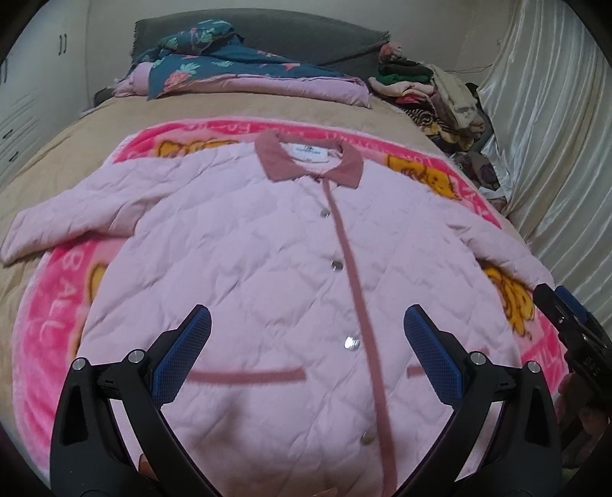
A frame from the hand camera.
Q1. For this image, determine the depth of the point at (423, 351). No need to be exact.
A1. Depth: 8 cm.

Q2. For this image, determine the depth of the point at (177, 239). No need to be exact.
A2. Depth: 26 cm.

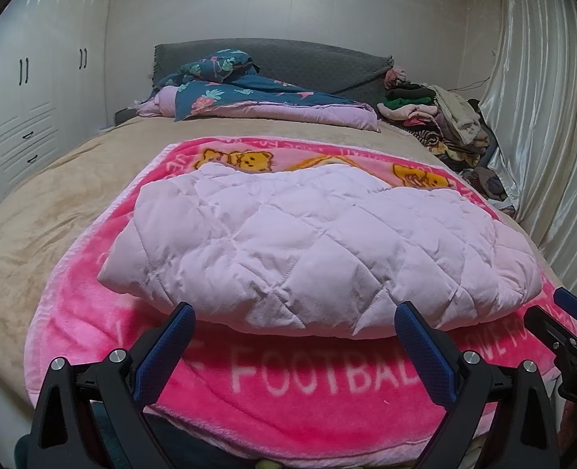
Q3. For this image, determine the depth of the point at (152, 50). No need to be exact.
A3. Depth: 163 cm.

Q4. For this image, determine the depth of the point at (453, 337). No need to be exact.
A4. Depth: 25 cm.

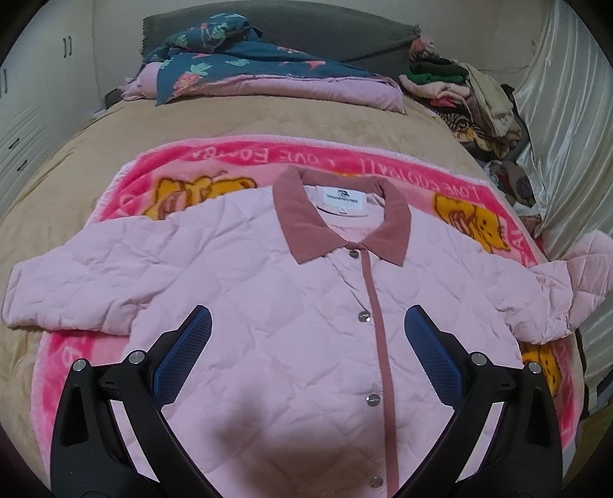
Q5. For this image, determine the depth of the point at (334, 293). No need to be exact.
A5. Depth: 28 cm.

Q6. For this image, determine the depth of the point at (322, 129). No need to be exact.
A6. Depth: 68 cm.

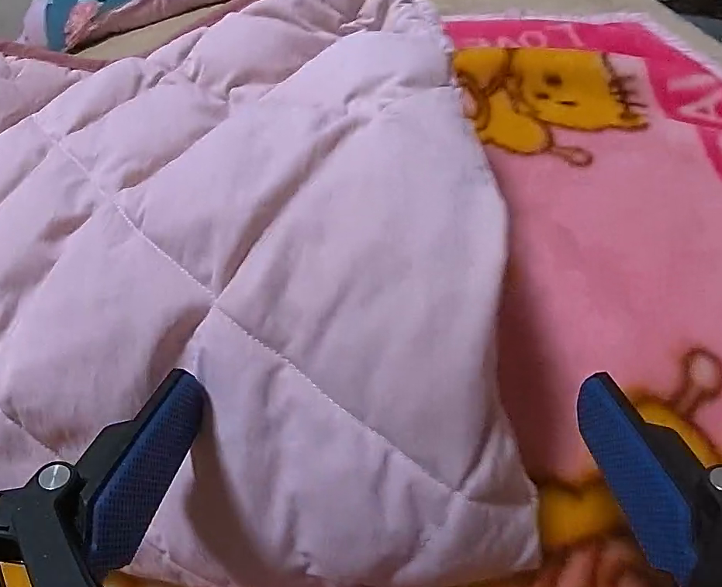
Q7. For this image, determine the depth of the point at (198, 482). No need to be exact.
A7. Depth: 11 cm.

Q8. For this image, determine the depth of the point at (592, 277). No need to be exact.
A8. Depth: 20 cm.

